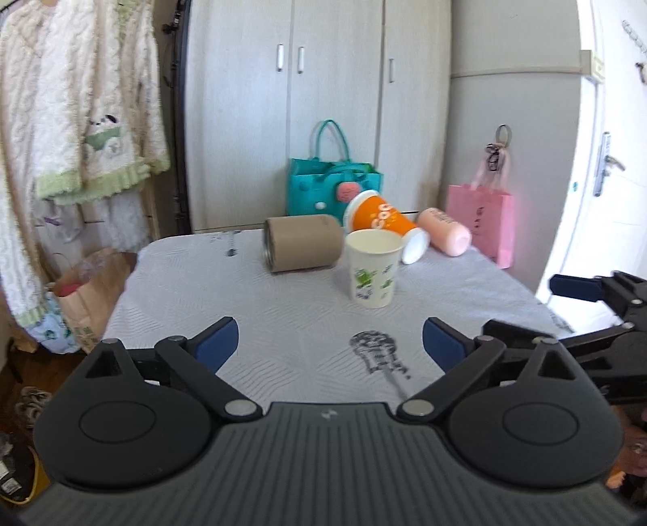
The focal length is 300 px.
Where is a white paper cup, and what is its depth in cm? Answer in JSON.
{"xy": [374, 251], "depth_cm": 35.7}
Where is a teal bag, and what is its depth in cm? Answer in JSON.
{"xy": [313, 179], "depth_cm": 88.2}
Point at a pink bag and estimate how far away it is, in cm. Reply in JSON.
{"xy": [484, 207], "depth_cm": 96.9}
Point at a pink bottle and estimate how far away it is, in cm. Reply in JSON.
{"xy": [452, 238], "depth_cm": 49.2}
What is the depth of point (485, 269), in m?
0.477
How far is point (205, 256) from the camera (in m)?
0.454
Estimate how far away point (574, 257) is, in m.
0.773
